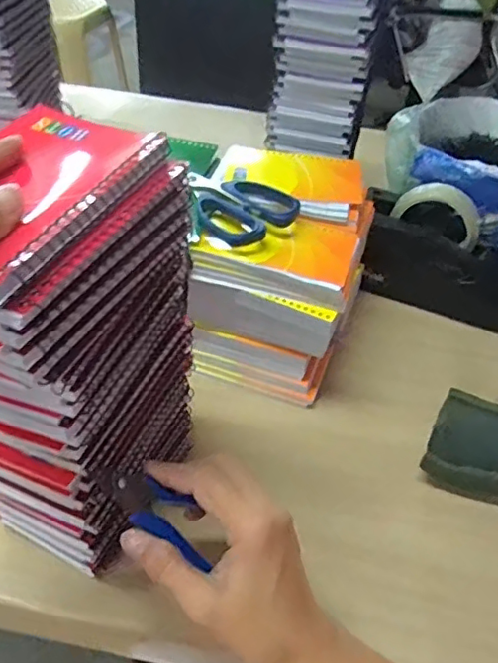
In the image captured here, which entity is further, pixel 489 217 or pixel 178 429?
pixel 489 217

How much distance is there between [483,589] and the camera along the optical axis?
1.454 feet

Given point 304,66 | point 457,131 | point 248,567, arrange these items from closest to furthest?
1. point 248,567
2. point 304,66
3. point 457,131

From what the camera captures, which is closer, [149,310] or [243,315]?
[149,310]

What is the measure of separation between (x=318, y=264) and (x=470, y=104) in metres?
0.485

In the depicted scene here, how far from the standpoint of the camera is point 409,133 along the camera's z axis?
2.166 ft

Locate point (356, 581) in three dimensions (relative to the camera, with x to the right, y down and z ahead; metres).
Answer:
(0.078, 0.180, 0.427)

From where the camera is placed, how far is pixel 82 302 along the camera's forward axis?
0.253 meters

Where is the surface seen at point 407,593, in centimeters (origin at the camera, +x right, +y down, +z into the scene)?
(11.6, 19.1, 43.3)

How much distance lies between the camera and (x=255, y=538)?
0.313 meters

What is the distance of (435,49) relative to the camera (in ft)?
7.482

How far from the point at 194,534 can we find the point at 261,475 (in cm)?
11.4

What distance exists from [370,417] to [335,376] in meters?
0.053

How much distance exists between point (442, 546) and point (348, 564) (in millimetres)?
82

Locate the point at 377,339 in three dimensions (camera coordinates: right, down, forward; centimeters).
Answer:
(13.9, 0.9, 63.1)

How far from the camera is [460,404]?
52.7 centimetres

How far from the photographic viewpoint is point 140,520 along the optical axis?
1.078 feet

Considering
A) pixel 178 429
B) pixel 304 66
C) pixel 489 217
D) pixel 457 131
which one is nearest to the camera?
pixel 178 429

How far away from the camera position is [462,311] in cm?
64.7

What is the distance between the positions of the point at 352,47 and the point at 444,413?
35.7 cm

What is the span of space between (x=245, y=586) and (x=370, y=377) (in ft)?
1.054

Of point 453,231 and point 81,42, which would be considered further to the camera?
point 81,42

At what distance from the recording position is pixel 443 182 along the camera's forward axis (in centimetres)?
63.7
